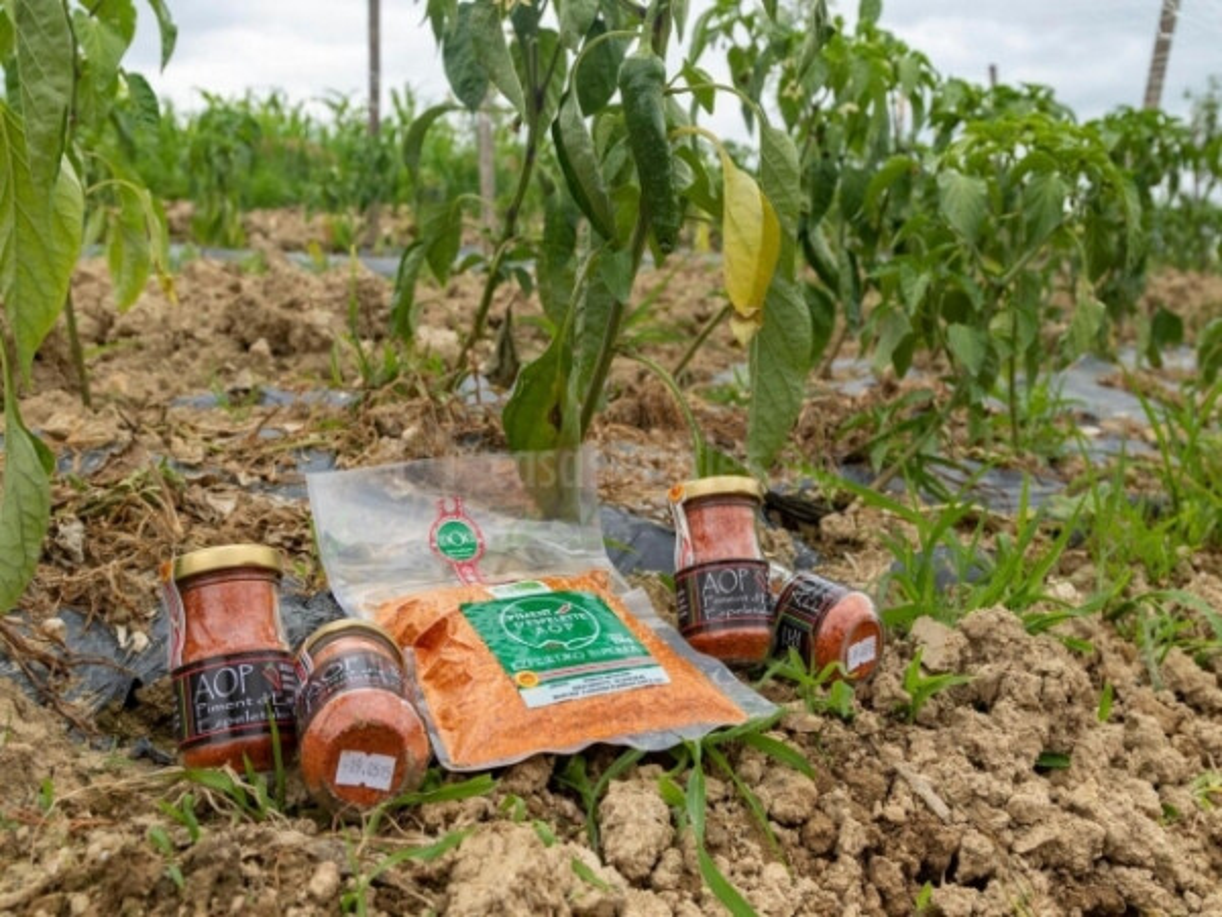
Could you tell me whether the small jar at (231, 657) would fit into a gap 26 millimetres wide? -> No
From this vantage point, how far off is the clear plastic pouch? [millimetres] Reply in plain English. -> The clear plastic pouch lies at roughly 1011 millimetres from the camera.
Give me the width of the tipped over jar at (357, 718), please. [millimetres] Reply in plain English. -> The breadth of the tipped over jar at (357, 718) is about 50 millimetres.
